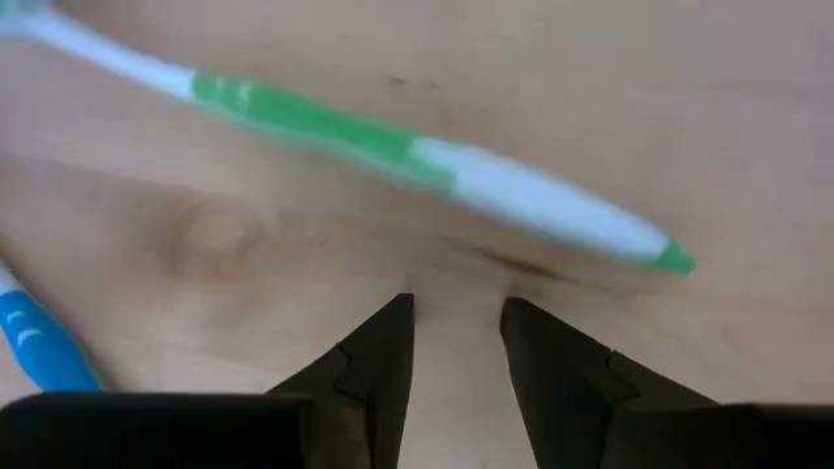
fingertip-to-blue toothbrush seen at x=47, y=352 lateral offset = Left 101 mm.
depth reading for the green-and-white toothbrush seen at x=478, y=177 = 92 mm.
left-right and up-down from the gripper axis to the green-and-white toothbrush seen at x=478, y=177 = Right 3 mm and up 36 mm.
